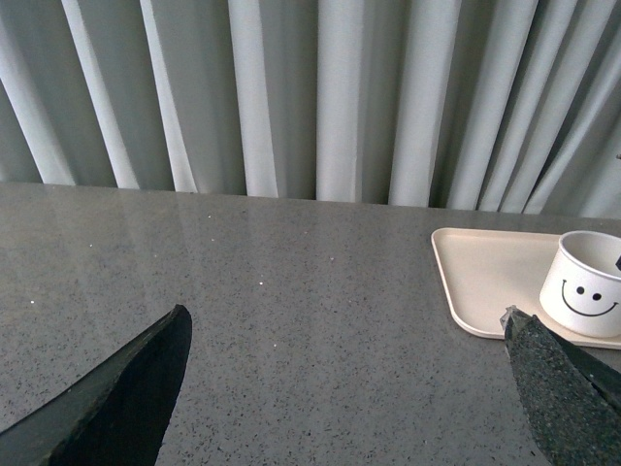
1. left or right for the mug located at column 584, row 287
Pretty sure it's right.
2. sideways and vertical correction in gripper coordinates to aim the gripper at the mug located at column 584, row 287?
Move the gripper 0.275 meters right and 0.172 meters down.
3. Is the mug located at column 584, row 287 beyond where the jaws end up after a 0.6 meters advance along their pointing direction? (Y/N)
N
